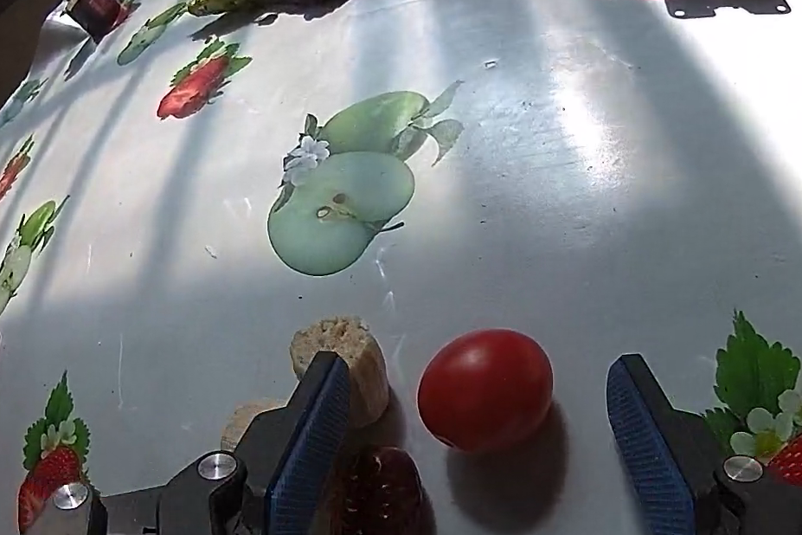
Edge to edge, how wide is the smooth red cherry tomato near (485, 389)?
Around 3.0 cm, I'd say.
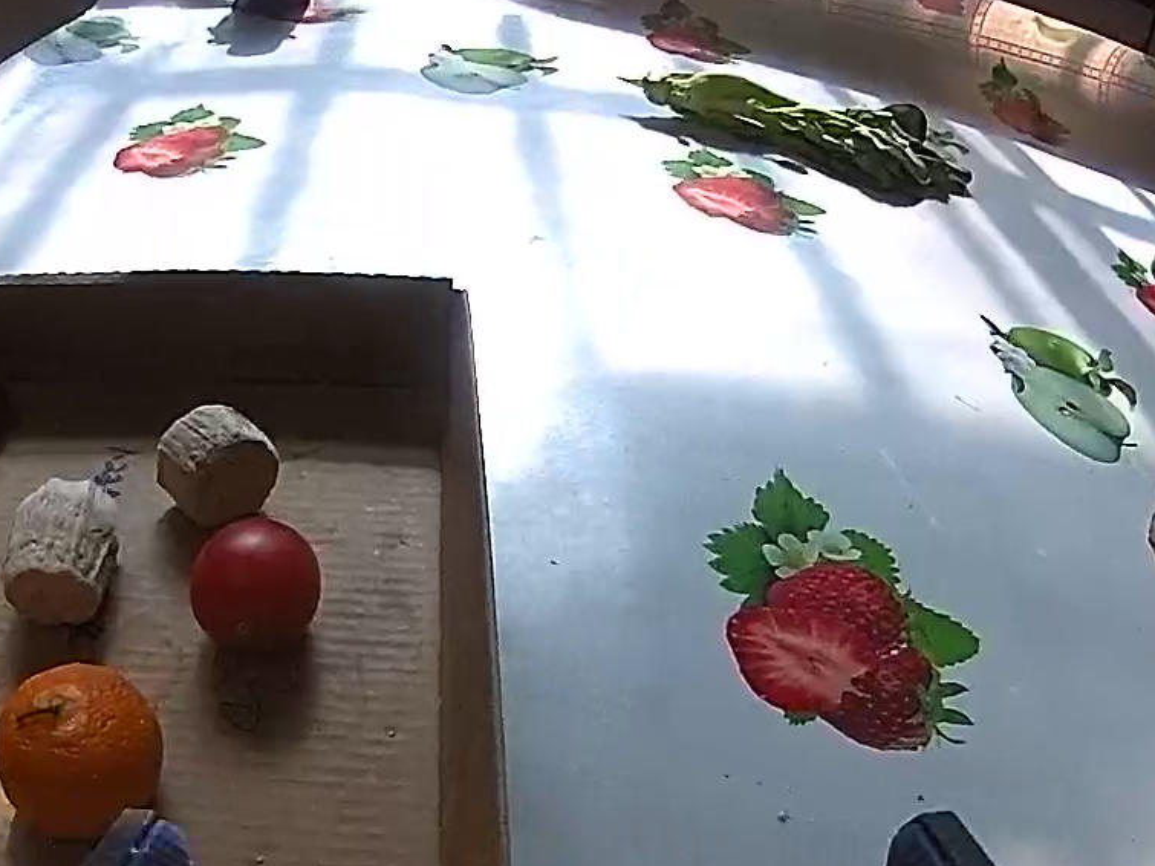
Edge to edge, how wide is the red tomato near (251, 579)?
Around 2.9 cm, I'd say.
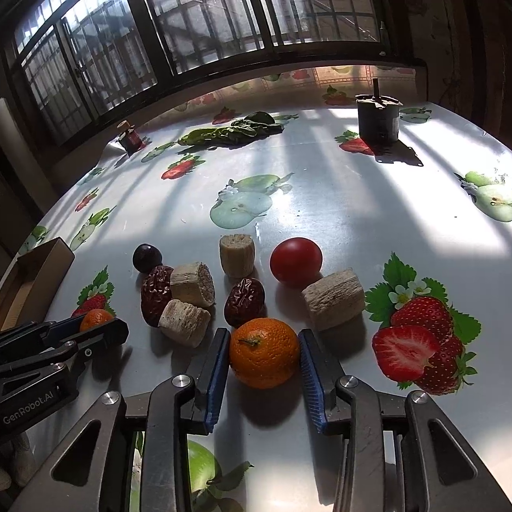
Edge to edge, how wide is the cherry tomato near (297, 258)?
Around 3.0 cm, I'd say.
